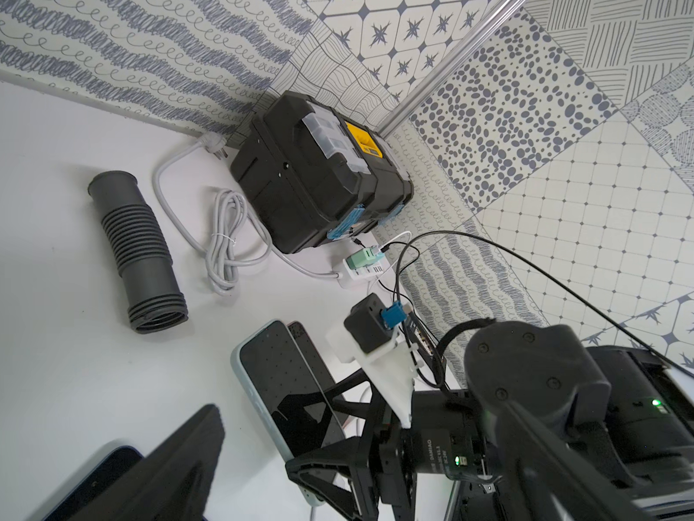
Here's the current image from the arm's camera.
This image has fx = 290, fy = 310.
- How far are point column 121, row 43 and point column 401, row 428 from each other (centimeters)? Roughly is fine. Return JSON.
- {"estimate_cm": 52}
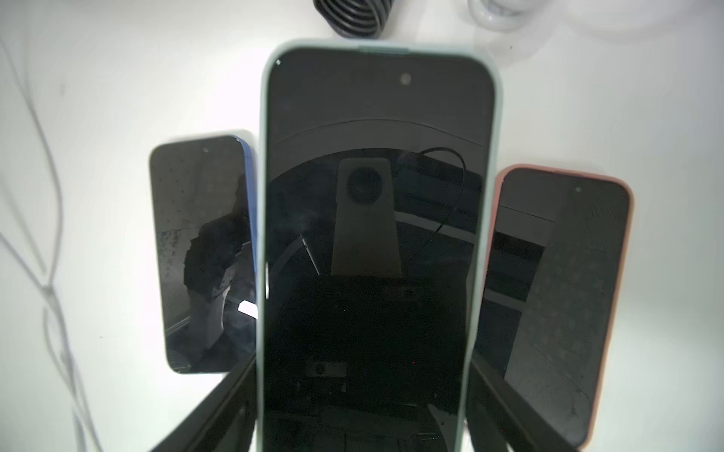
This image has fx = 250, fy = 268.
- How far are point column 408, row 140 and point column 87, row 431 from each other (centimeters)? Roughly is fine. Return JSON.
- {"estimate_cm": 30}
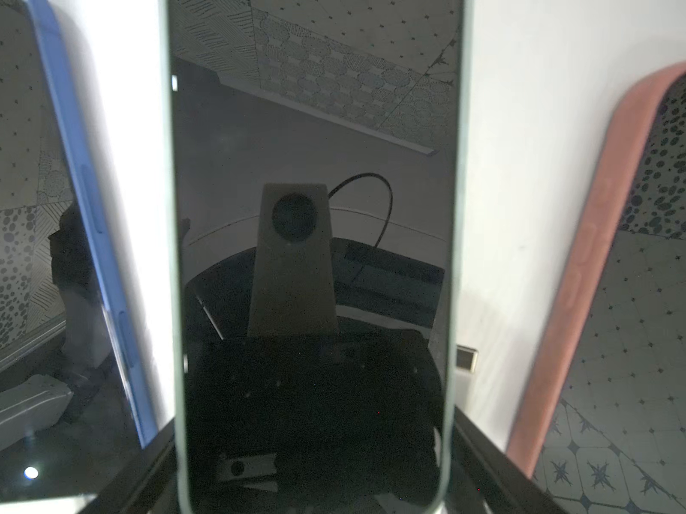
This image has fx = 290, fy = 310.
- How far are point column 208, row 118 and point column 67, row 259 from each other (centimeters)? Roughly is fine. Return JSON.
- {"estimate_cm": 6}
